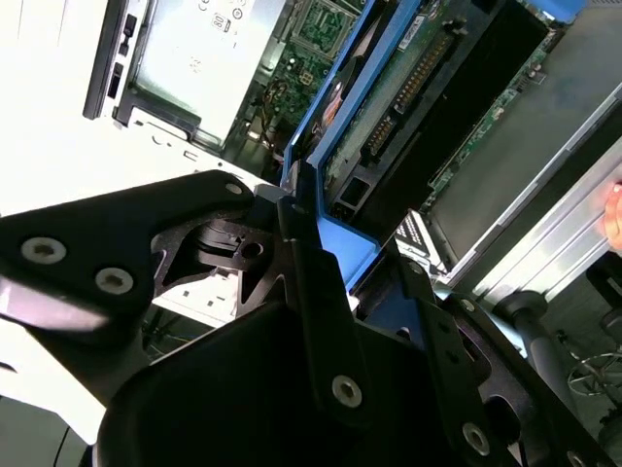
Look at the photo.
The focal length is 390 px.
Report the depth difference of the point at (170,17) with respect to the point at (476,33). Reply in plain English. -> Depth difference is 14.9 cm.
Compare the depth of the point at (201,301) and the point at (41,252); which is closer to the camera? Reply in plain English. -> The point at (41,252) is nearer.
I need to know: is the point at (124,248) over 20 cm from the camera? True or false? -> false
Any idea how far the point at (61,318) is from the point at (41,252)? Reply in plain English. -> Around 1.2 cm, point to point.
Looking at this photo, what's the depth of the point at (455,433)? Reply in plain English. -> Estimated at 7.0 cm.
